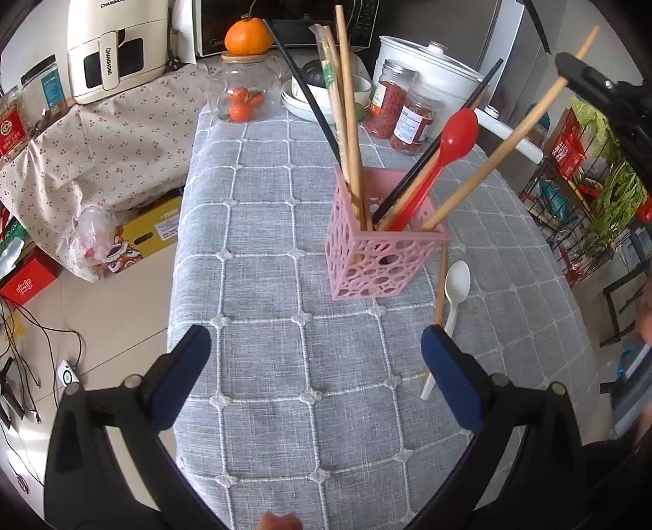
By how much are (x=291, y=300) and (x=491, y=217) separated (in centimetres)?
35.0

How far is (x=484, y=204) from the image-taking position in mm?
352

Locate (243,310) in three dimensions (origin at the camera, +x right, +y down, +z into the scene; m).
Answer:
(-0.063, 0.048, 0.214)

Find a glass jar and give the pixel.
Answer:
(245, 94)

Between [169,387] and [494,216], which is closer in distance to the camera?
[169,387]

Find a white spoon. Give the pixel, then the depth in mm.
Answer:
(454,294), 247 mm

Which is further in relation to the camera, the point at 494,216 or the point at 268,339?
the point at 494,216

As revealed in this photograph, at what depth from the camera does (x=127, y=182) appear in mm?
414

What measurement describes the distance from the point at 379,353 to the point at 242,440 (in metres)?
0.139

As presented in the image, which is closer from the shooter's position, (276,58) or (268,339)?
(268,339)

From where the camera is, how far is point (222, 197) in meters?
0.280

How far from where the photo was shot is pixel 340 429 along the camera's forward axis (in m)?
0.164

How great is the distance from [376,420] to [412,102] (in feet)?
1.361

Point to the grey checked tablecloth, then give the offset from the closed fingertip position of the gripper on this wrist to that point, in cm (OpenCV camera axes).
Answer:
[285, 204], offset (-3.4, -9.6, 15.6)

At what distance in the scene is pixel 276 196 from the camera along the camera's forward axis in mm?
293

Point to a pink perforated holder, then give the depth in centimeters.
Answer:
[377, 245], 16.6 centimeters

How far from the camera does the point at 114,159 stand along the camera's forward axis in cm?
37.4

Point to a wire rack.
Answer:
(579, 196)

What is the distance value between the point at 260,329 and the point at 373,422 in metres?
0.126

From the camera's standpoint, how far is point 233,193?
0.941 feet

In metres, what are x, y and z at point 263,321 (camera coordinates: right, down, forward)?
(-0.045, 0.056, 0.211)

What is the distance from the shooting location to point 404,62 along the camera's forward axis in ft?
1.055

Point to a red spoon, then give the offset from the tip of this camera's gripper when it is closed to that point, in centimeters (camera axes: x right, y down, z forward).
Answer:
[442, 153], offset (9.6, -11.2, 2.8)
